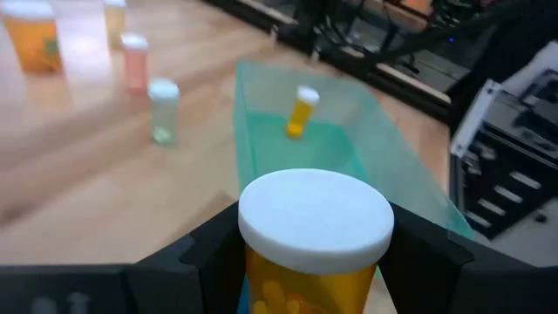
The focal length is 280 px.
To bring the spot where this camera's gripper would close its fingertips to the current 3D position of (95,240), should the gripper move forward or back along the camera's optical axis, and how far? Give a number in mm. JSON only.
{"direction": "forward", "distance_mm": 99}

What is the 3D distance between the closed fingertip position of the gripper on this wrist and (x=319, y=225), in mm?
37

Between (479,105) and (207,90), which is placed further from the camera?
(479,105)

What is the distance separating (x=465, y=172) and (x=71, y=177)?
662 millimetres

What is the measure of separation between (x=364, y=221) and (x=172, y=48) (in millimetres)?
476

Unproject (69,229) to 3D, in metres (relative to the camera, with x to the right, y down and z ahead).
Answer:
(-0.159, 0.052, 0.209)

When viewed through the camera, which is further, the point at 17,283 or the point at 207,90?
the point at 207,90

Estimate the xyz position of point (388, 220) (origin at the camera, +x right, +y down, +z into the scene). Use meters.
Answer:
(0.029, 0.017, 0.078)

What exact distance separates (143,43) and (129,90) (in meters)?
0.063

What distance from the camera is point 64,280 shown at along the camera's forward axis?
0.036 meters

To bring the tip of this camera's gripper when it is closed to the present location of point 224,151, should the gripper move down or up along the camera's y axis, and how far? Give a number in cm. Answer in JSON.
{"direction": "up", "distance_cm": 2.9}

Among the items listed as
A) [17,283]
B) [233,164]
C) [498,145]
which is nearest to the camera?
[17,283]

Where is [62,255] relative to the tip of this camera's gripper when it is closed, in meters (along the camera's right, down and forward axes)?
(-0.163, 0.048, 0.086)

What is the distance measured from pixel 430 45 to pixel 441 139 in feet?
0.572

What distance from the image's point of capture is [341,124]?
437mm

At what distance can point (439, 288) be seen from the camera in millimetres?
62

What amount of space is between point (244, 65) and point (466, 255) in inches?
12.77

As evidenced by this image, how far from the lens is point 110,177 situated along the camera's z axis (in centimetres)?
25.1

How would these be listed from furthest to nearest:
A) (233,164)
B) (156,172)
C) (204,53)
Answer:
1. (204,53)
2. (233,164)
3. (156,172)

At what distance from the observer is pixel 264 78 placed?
0.362m

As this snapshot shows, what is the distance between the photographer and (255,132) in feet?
1.188

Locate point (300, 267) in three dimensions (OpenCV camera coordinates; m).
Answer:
(0.004, 0.025, 0.066)

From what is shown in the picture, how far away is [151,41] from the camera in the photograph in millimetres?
454

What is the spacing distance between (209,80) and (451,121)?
1.563ft

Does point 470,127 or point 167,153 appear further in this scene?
point 470,127

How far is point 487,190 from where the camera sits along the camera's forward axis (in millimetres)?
578

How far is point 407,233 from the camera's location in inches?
2.96
